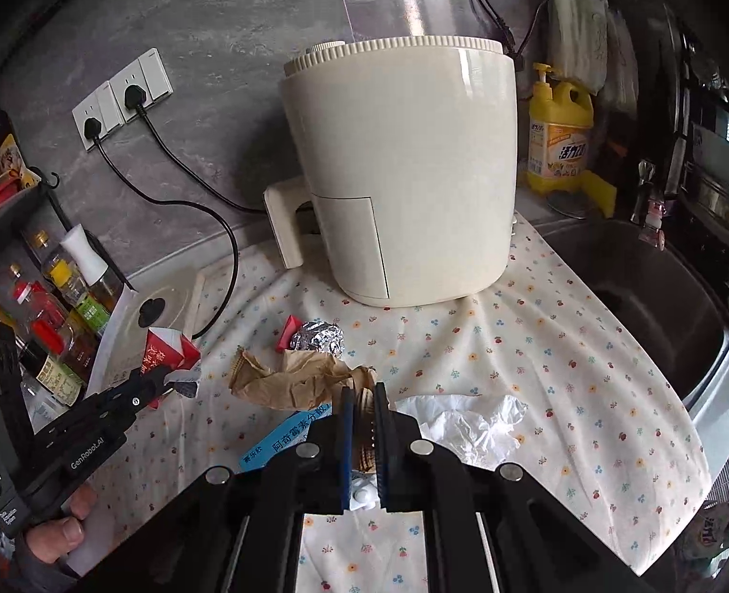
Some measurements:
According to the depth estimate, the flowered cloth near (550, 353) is 0.235 m from the camera.
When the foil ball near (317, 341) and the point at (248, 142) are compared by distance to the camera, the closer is the foil ball near (317, 341).
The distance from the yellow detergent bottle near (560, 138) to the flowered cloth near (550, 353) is 0.375 m.
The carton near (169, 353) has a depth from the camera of 0.171 m.
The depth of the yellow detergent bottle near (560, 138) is 0.358 m.
